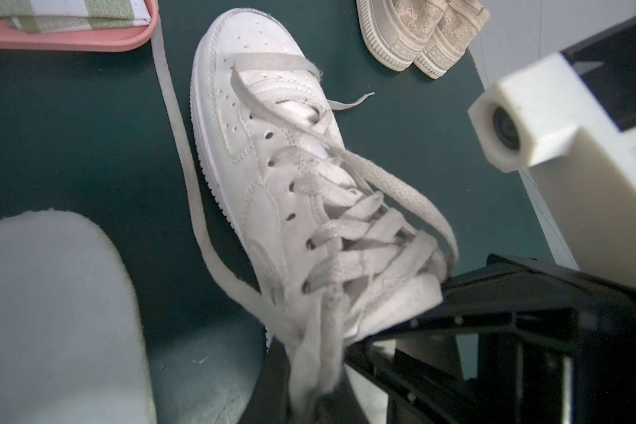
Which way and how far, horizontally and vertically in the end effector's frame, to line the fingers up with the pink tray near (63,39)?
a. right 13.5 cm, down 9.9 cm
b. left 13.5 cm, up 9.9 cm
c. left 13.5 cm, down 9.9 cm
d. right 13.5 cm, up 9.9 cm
b. left 13.5 cm, up 9.9 cm
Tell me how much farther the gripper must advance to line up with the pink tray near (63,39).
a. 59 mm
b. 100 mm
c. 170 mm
b. 100 mm
